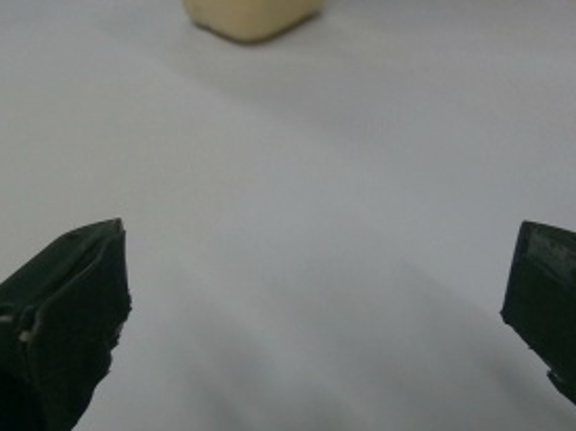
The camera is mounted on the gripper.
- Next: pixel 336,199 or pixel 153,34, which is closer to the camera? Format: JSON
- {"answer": "pixel 336,199"}
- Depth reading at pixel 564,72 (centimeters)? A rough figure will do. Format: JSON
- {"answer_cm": 26}
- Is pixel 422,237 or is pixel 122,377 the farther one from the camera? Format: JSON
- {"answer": "pixel 422,237"}
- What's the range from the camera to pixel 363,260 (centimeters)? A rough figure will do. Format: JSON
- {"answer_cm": 18}
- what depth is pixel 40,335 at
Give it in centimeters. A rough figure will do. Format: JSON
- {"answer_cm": 6}
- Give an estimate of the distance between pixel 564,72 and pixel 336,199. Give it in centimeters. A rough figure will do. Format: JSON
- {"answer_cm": 17}
